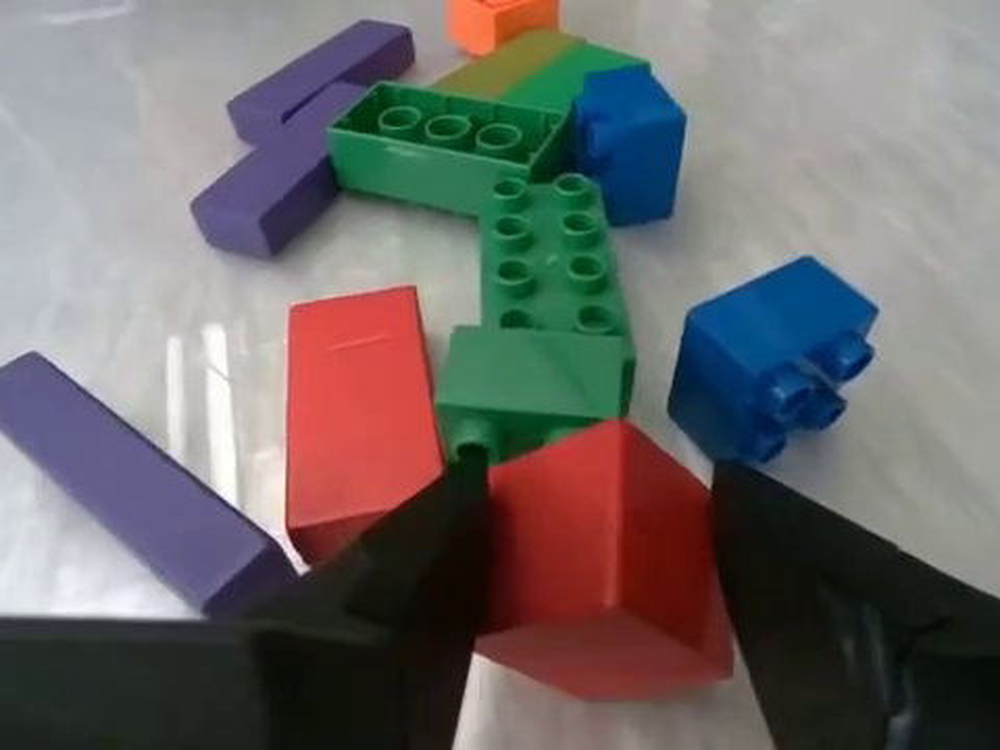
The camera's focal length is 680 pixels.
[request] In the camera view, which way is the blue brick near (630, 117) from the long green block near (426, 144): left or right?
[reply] right
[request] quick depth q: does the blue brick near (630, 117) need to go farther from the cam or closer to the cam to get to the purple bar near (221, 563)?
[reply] closer
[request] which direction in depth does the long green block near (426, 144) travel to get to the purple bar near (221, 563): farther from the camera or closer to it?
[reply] closer
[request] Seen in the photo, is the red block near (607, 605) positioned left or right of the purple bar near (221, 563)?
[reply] right
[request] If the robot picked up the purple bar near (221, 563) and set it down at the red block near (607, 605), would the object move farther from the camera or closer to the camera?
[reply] closer
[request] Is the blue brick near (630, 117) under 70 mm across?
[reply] yes
